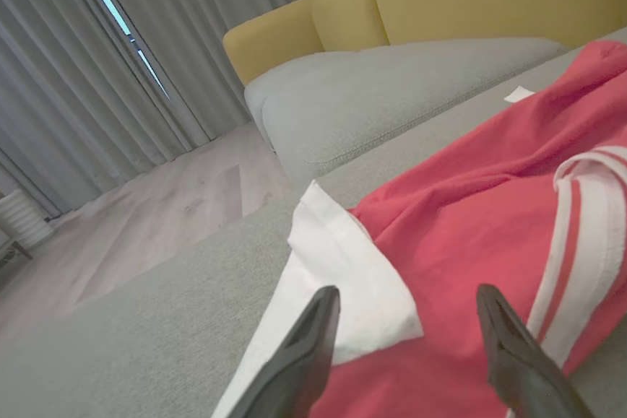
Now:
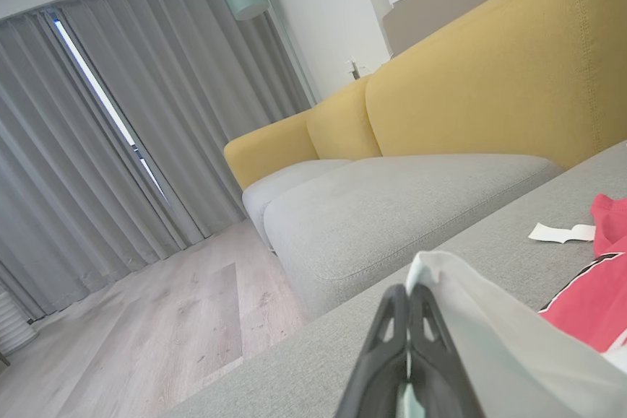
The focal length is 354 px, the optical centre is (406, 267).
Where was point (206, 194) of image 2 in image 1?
[208, 92]
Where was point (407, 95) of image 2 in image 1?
out of view
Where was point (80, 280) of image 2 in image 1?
[91, 180]
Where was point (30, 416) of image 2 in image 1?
[54, 301]
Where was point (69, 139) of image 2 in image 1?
[62, 27]
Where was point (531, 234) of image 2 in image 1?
[507, 97]
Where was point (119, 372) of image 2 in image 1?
[132, 264]
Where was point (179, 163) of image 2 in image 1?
[178, 56]
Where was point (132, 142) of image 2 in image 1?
[128, 31]
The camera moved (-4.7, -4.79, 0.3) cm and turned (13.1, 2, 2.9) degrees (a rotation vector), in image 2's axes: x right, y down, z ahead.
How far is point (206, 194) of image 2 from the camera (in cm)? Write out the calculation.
Match in image 1: (208, 92)
Lens distortion: small
Corrected for the turn = (208, 92) rotated by (-13.1, -2, -2.9) degrees = (201, 191)
Disparity in x = 201 - 206 = -5 px, too small to triangulate
Estimated depth ≈ 314.8 cm
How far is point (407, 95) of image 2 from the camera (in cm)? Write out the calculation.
Match in image 1: out of view, so can't triangulate
Estimated depth ≈ 118.2 cm
